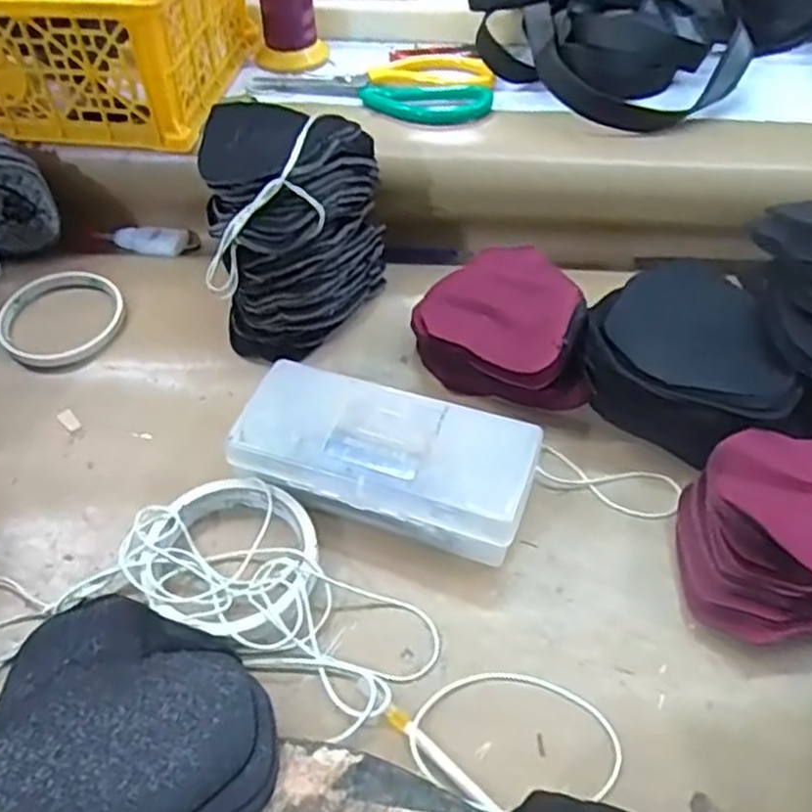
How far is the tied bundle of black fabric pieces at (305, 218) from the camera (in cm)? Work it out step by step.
Edges: (273, 103), (273, 361)
True size ≈ 17.1 cm
Size in pixels = 361 − 103 = 258 px
Focal length ≈ 770 px
Depth = focal length × true size ÷ size in pixels = 770 × 17.1 ÷ 258 = 51.0 cm
